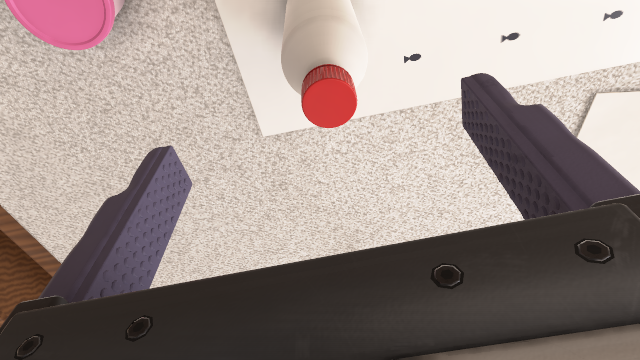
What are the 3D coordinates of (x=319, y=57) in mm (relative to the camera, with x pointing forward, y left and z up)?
(285, 0, 89)

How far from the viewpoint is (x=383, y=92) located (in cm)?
50.1

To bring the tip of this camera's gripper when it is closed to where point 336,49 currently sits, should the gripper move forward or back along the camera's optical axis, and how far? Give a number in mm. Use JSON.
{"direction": "forward", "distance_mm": 137}

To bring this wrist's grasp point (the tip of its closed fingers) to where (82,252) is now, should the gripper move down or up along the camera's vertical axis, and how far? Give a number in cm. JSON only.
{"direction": "down", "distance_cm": 3.7}

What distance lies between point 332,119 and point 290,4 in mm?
170

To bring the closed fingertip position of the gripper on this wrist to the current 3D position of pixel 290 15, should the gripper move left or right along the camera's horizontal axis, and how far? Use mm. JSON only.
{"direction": "left", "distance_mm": 24}

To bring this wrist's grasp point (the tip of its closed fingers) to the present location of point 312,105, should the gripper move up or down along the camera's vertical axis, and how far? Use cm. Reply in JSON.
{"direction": "up", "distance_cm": 3.3}

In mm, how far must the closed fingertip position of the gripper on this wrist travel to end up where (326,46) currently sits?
158

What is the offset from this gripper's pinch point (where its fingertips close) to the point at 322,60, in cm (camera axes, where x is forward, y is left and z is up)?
(13.1, -0.3, 6.9)

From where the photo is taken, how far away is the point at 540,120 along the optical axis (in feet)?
0.346

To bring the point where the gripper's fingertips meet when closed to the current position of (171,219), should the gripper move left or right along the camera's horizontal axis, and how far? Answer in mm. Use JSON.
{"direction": "left", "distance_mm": 52}

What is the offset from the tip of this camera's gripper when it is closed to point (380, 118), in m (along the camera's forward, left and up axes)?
(0.377, -0.083, 0.065)

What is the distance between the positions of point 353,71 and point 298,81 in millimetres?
43

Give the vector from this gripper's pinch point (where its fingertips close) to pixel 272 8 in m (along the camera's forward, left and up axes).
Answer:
(0.281, 0.051, 0.172)

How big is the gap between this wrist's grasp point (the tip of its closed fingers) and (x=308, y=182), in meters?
0.443

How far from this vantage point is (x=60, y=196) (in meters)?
0.593

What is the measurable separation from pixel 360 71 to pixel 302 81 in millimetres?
49

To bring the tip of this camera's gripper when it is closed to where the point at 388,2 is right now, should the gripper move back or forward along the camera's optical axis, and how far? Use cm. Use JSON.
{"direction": "forward", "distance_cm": 28.1}

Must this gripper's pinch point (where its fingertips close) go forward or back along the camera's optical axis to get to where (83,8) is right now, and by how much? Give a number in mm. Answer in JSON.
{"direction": "forward", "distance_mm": 213}

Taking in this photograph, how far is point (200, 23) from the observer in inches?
17.43
